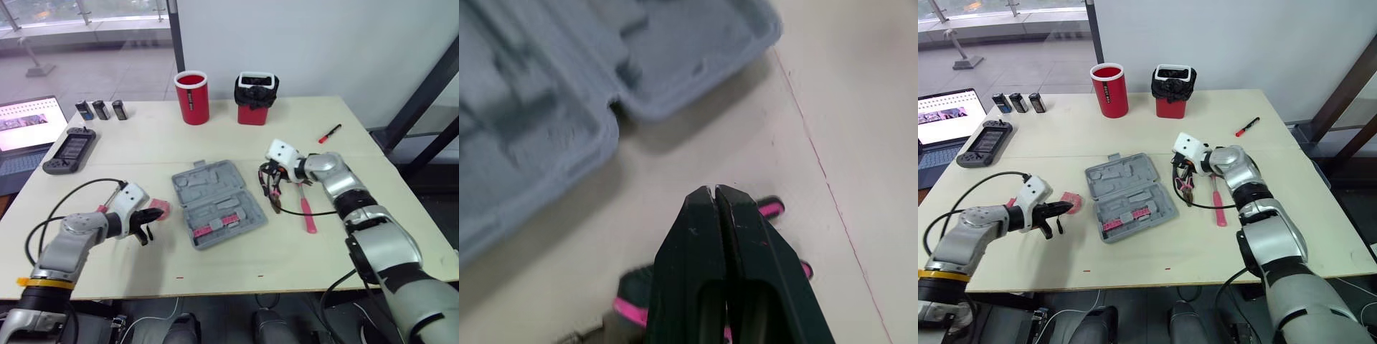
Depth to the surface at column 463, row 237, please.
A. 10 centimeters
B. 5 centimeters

A.

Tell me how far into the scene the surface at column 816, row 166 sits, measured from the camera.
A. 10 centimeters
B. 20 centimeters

B.

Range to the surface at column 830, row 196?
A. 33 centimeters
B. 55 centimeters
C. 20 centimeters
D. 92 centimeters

C.

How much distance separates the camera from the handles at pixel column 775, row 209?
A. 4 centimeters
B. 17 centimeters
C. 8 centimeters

B.

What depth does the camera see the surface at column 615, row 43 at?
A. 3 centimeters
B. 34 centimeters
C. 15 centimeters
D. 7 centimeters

C.

